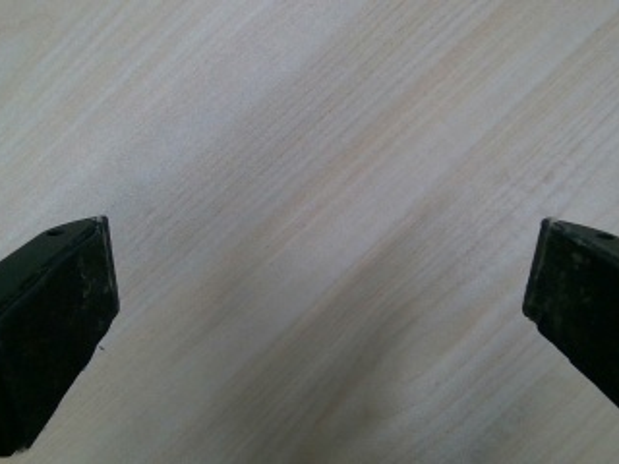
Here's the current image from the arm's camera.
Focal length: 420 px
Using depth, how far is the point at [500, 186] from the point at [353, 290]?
Around 5.9 centimeters.
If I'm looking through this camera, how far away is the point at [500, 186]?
14.0 centimeters or so.
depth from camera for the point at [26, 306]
It's roughly 6.1 centimeters from the lens.
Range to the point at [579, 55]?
14.4 centimeters from the camera.
